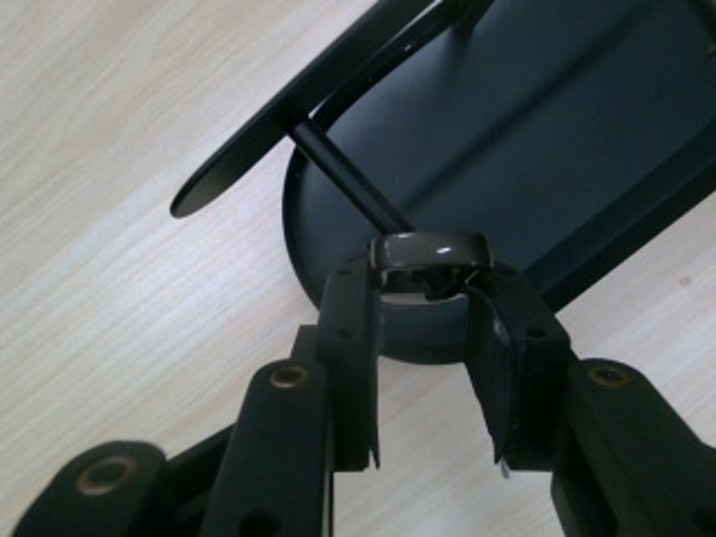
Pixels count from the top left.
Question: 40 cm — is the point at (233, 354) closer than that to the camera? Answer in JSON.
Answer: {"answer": true}

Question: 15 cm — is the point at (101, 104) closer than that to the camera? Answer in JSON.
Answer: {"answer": false}

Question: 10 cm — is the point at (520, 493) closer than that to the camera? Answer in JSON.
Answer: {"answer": false}

